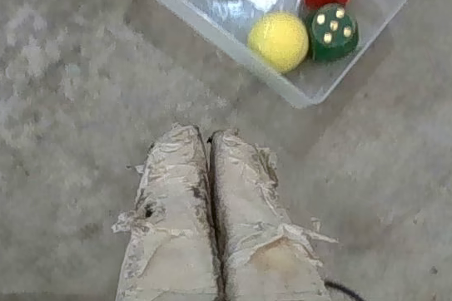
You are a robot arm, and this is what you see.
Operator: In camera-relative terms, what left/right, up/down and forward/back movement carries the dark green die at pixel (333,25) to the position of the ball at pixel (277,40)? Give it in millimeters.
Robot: Left by 59mm, down by 16mm, back by 1mm
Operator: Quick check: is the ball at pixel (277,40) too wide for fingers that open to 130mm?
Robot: No
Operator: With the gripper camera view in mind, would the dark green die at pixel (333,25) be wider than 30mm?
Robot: Yes
